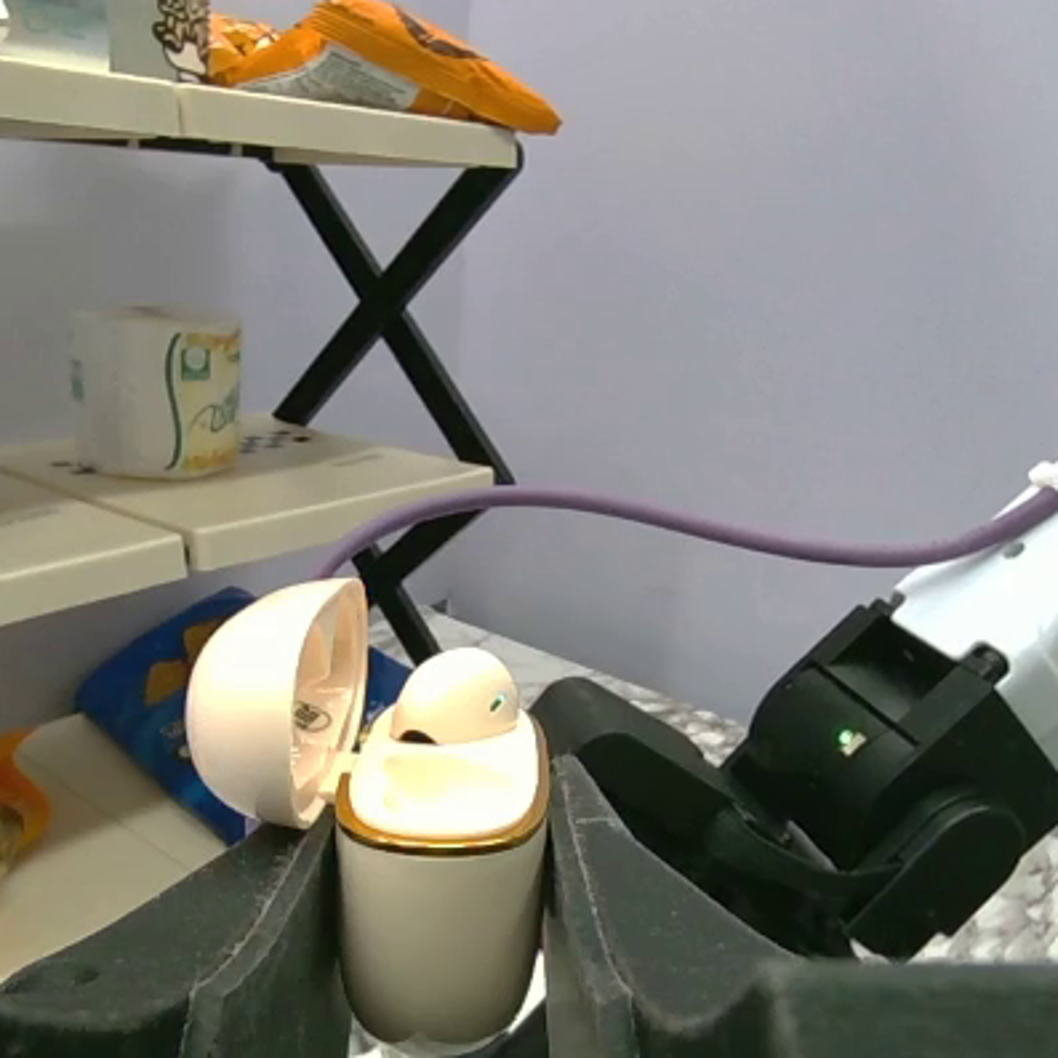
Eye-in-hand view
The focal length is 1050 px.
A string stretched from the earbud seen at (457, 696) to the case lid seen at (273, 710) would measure 2.9 centimetres.
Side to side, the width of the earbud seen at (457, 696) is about 1.5 centimetres.
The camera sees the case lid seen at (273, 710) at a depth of 10.5 centimetres.
